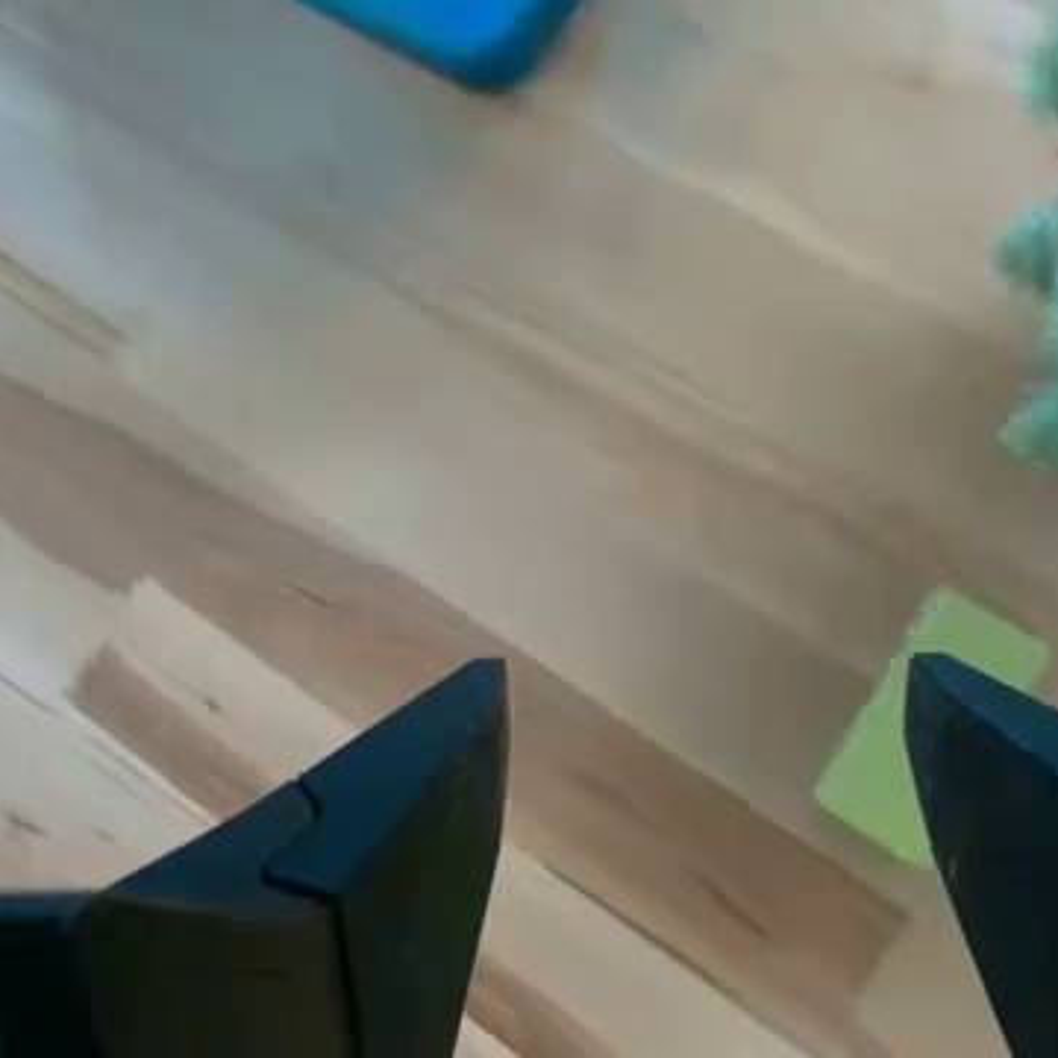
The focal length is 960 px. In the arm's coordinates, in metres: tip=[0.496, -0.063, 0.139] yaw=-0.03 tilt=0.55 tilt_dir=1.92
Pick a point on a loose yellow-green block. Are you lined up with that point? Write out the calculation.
Loose yellow-green block: at (874, 771)
Going straight down, the gripper lands at: (792, 678)
Offset right in the image: about 0.020 m
Offset up in the image: about -0.021 m
Image right, in the arm's axes = (cos(yaw), sin(yaw)) = (cos(-0.03), sin(-0.03)) = (1.000, -0.030)
Image up, in the arm's axes = (-sin(yaw), cos(yaw)) = (0.030, 1.000)
Move = offset right * image right + offset up * image up = 0.020 * (1.000, -0.030) + (-0.021) * (0.030, 1.000) = (0.019, -0.022) m
New position = tip + move = (0.496, -0.063) + (0.019, -0.022) = (0.515, -0.085) m
Distance to move = sqrt(0.019^2 + (-0.022)^2) = 0.029 m
Lined up (within 0.02 m)? 0.029 >= 0.02, so no
